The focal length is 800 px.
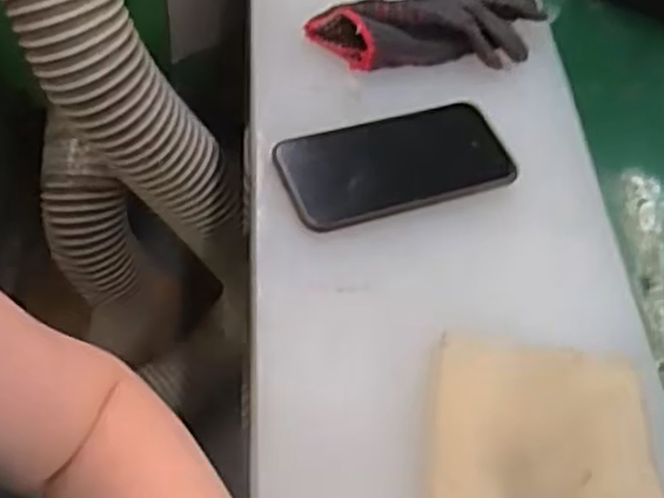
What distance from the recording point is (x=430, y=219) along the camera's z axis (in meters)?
0.531

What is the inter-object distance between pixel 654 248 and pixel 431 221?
194 millimetres

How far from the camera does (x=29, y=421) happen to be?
1.131 feet

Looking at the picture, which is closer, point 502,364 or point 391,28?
point 502,364

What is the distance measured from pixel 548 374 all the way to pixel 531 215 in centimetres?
12.1

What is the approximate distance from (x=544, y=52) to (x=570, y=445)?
13.02 inches

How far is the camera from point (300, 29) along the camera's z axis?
0.606 m

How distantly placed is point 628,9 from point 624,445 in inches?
18.56

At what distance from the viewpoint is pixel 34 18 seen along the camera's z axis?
0.703 metres

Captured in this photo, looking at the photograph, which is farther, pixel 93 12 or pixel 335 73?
pixel 93 12

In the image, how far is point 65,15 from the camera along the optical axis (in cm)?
70.4

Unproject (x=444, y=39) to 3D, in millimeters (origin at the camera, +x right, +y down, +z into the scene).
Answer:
(85, -159, 616)

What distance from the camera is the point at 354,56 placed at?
1.957ft

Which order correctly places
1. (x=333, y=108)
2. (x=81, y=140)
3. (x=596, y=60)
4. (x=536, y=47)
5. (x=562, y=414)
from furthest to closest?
(x=81, y=140) → (x=596, y=60) → (x=536, y=47) → (x=333, y=108) → (x=562, y=414)

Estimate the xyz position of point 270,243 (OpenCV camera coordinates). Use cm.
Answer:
(-3.9, -0.3, 49.6)

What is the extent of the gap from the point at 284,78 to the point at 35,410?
31.7 centimetres

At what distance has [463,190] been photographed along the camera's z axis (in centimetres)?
54.6

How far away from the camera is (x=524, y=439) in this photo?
444mm

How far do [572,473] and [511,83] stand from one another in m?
0.305

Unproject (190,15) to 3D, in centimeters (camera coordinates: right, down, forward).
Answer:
(-16.7, -27.5, 93.3)

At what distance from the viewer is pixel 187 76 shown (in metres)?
1.012

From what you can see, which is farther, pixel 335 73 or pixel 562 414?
pixel 335 73

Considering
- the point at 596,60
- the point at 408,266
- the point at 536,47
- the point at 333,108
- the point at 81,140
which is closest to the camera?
the point at 408,266
